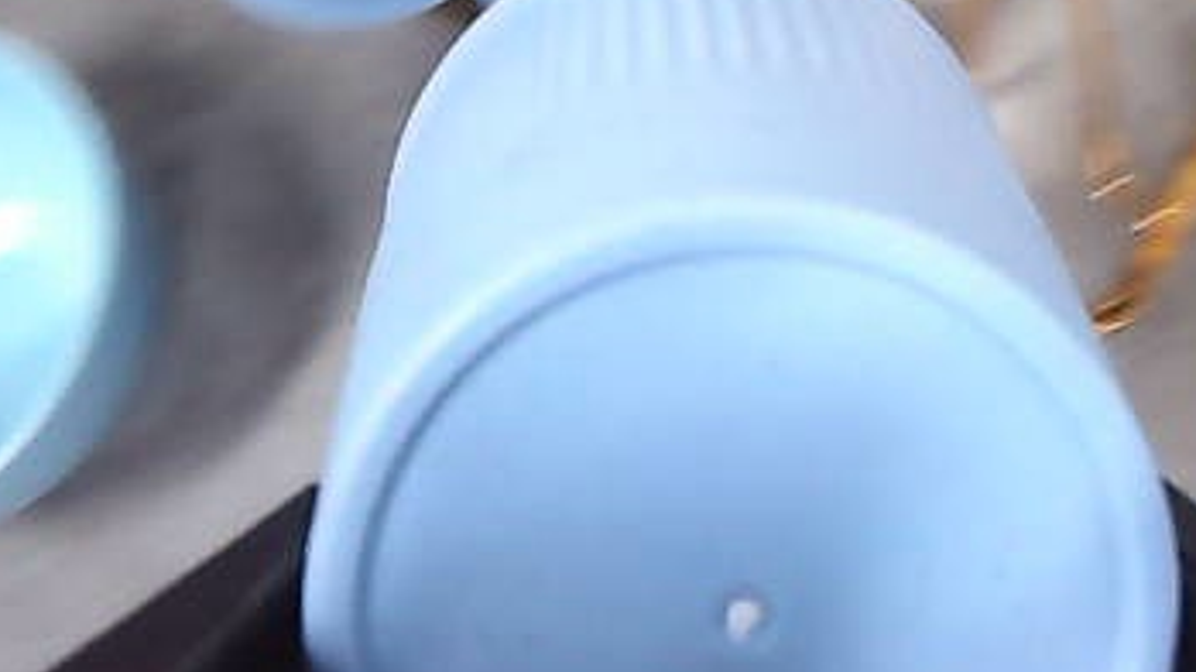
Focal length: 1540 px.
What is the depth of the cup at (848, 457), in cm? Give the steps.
Physical size ≈ 5.0 cm
Endpoints: (330, 457), (1149, 457)
Apparent size = 1149 - 330 = 819 px
Distance = focal length · physical size / apparent size = 1540 · 5.0 / 819 = 9.4 cm
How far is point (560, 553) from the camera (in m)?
0.10
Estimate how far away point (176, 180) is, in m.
0.39
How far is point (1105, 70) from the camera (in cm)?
35.3
